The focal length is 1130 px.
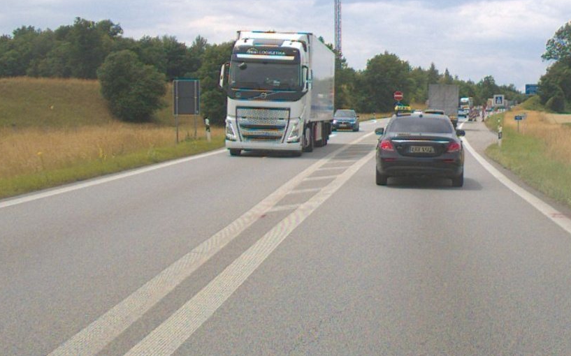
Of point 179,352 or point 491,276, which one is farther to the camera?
point 491,276

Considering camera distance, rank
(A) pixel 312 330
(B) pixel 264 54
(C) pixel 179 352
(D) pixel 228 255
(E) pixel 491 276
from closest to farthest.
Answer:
(C) pixel 179 352, (A) pixel 312 330, (E) pixel 491 276, (D) pixel 228 255, (B) pixel 264 54

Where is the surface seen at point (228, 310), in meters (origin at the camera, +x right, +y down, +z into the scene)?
(-0.41, 0.94, 8.66)

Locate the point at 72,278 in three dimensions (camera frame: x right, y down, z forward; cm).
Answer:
(-188, 85, 1050)

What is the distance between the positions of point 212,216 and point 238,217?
48cm

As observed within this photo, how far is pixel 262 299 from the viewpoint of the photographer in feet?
30.0

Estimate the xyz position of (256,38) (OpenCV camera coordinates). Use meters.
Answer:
(-0.99, -4.54, 38.82)

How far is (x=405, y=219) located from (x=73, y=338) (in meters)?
8.31

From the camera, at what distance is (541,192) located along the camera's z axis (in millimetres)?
21030

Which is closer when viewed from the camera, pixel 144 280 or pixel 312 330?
pixel 312 330

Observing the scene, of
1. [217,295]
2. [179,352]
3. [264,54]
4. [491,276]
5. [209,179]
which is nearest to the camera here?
[179,352]

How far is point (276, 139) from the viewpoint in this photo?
37585mm

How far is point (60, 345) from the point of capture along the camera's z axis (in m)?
7.49

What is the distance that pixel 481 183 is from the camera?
23494 mm

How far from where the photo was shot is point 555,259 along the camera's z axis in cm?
1141

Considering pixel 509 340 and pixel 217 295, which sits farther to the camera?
pixel 217 295

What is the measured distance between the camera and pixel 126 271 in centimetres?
1071

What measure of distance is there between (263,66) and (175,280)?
97.3ft

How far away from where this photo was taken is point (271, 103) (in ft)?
123

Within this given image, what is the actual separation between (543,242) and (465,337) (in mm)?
5746

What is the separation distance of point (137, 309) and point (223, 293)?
901mm

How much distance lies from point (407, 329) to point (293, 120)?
1176 inches

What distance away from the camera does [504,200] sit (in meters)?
19.1
